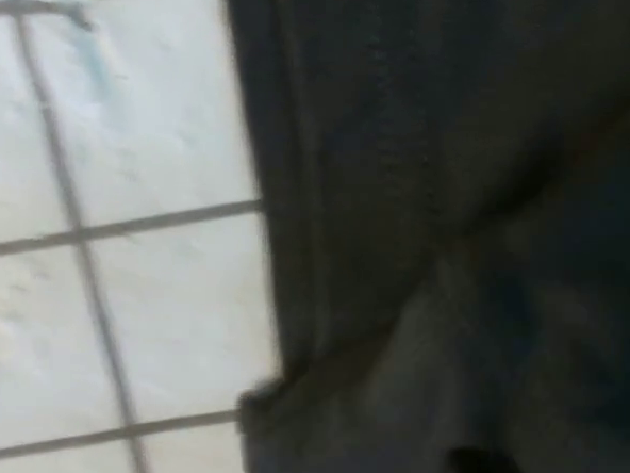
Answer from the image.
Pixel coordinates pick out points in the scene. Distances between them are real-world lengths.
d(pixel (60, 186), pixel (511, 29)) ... 8.1 centimeters
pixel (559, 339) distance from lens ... 17.2 centimeters
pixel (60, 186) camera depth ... 16.7 centimeters
